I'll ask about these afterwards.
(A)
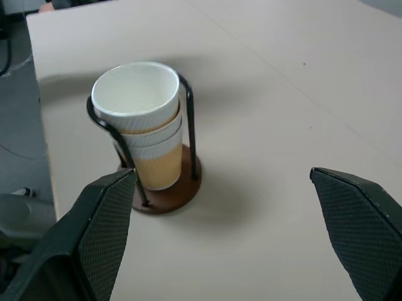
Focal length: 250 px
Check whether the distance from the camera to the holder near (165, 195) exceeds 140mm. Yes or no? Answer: Yes.
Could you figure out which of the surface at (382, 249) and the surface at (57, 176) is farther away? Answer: The surface at (57, 176).
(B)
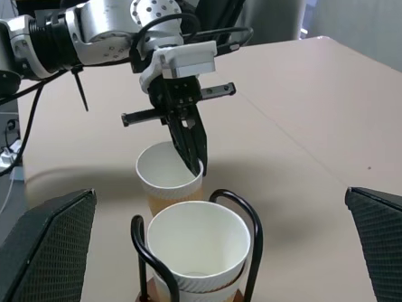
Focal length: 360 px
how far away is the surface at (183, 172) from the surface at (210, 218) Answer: 116mm.
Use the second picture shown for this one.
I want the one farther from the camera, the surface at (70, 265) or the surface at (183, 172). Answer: The surface at (183, 172).
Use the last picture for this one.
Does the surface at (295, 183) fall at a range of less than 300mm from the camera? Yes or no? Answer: No.
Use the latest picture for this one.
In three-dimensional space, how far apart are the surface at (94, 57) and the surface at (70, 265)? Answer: 343mm.
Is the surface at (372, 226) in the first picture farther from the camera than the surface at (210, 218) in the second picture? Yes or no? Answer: No.
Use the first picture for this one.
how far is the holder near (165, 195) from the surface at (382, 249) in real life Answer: 233mm.
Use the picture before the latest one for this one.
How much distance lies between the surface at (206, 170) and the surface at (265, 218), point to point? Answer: 90mm.
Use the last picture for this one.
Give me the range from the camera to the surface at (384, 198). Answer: 88mm.
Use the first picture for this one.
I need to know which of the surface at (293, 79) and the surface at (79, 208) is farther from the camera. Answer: The surface at (293, 79).
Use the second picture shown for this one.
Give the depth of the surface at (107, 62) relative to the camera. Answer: 400mm.
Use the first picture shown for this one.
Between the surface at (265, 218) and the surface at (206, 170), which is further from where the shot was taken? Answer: The surface at (206, 170).
